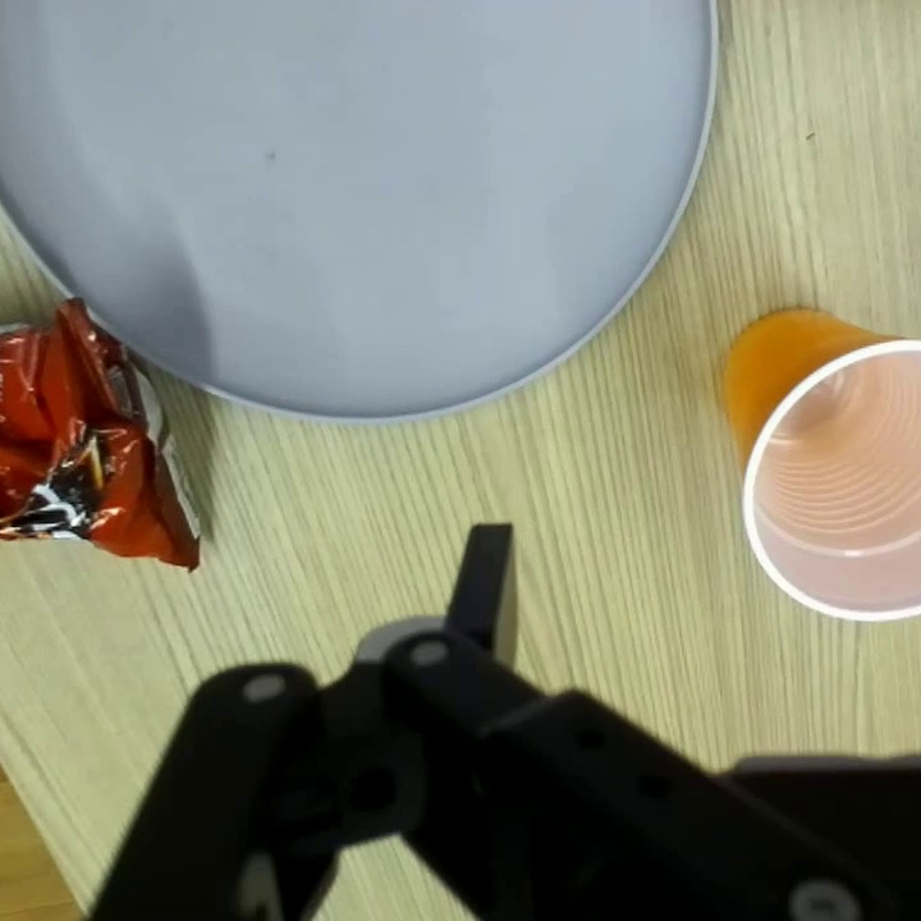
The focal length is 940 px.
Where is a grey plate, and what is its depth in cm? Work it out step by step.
Location: (347, 193)
Endpoints: (7, 210), (681, 210)
Apparent size = 681 - 7 = 674 px
Physical size ≈ 24.7 cm
Distance = focal length * physical size / apparent size = 940 * 24.7 / 674 = 34.4 cm
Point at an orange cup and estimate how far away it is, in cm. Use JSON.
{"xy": [881, 420], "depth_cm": 37.8}
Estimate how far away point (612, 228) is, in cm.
36.2
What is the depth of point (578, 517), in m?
0.415
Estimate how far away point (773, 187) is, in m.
0.366
